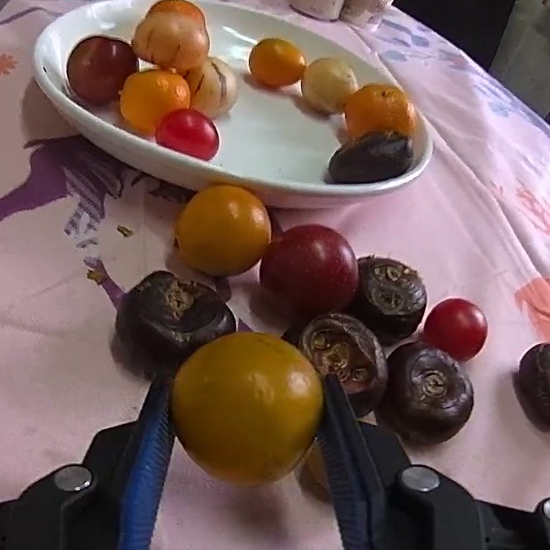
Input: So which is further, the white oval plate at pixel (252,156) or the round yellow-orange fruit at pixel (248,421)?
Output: white oval plate
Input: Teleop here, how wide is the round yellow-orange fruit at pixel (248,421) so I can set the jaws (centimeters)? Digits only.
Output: 3.6
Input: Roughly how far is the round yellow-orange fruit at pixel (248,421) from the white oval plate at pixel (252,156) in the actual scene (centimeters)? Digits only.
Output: 18.7
